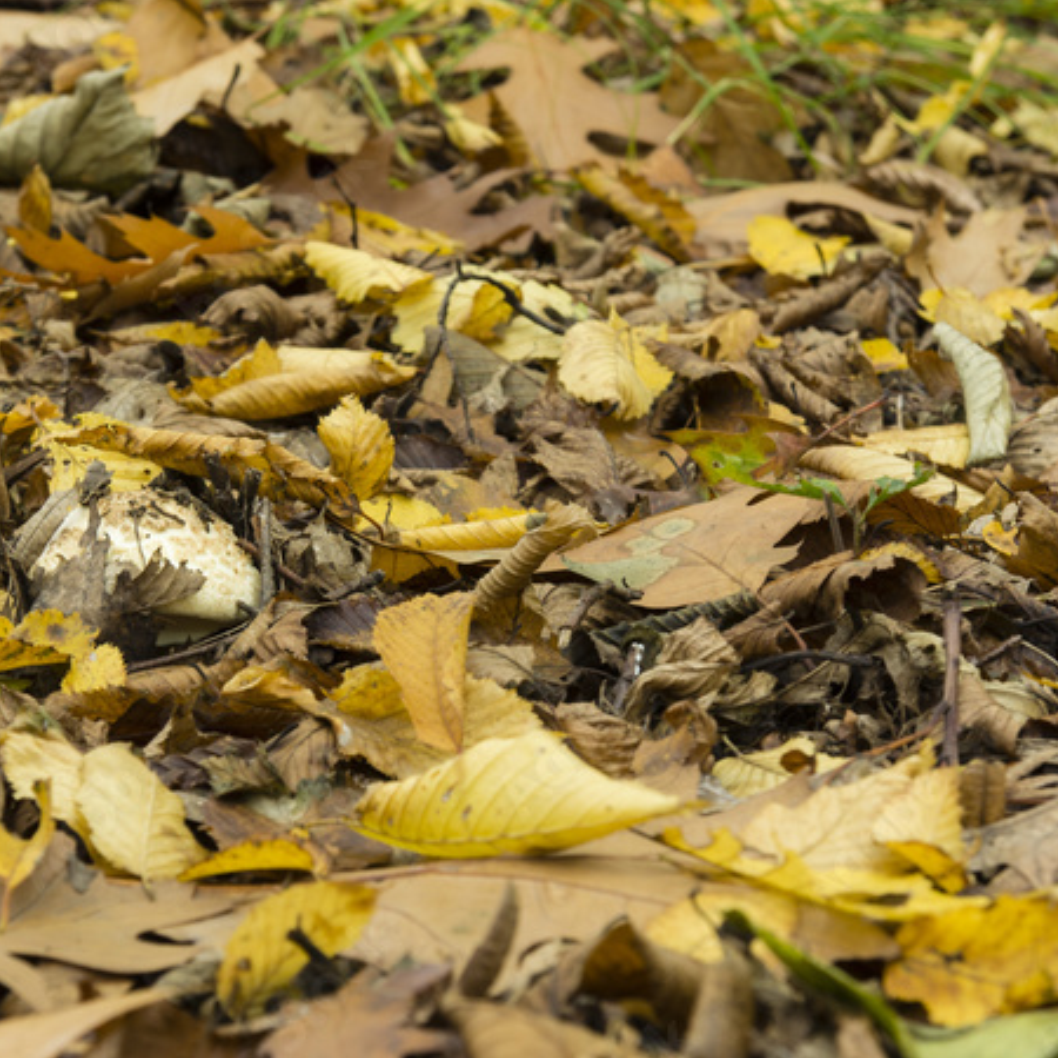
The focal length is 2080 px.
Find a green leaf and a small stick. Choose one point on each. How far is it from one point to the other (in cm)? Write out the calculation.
Green leaf: pixel (995, 1042), depth ≈ 38.7 cm
Small stick: pixel (953, 680), depth ≈ 49.5 cm
Gap in the image plane ≈ 7.4 cm
Depth gap = 49.5 - 38.7 = 10.8 cm
Total distance = sqrt(gap in the image plane^2 + depth gap^2) = sqrt(7.4^2 + 10.8^2) = 13.1 cm
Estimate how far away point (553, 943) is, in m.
0.42
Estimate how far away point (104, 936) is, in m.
0.43
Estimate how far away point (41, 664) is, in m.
0.52
